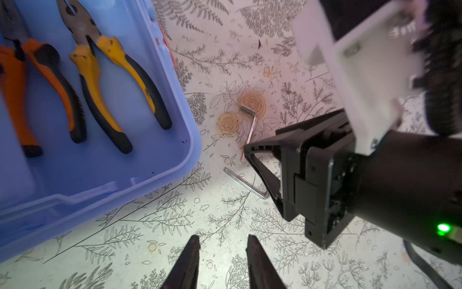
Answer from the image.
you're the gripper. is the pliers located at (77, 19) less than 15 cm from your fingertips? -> no
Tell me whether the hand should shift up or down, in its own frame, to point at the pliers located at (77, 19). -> up
